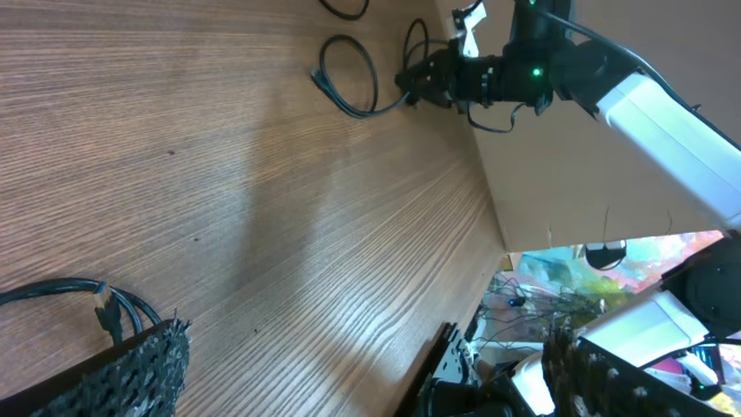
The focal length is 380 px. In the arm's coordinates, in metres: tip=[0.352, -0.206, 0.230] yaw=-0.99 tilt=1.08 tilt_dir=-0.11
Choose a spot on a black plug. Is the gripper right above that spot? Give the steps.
Black plug: pixel (107, 302)
Going straight down, the gripper lands at: (81, 327)
Error right in the picture ≈ 0.003 m
Error up in the picture ≈ 0.015 m
Picture right, in the arm's axes = (cos(yaw), sin(yaw)) = (cos(-0.99), sin(-0.99)) = (0.549, -0.836)
Picture up, in the arm's axes = (-sin(yaw), cos(yaw)) = (0.836, 0.549)
Move = error right * picture right + error up * picture up = 0.003 * (0.549, -0.836) + 0.015 * (0.836, 0.549) = (0.014, 0.006) m
Goal = tip + move = (0.352, -0.206) + (0.014, 0.006) = (0.366, -0.200) m
Distance to move = sqrt(0.014^2 + 0.006^2) = 0.015 m
Lined up (within 0.02 m)? 0.015 < 0.02, so yes
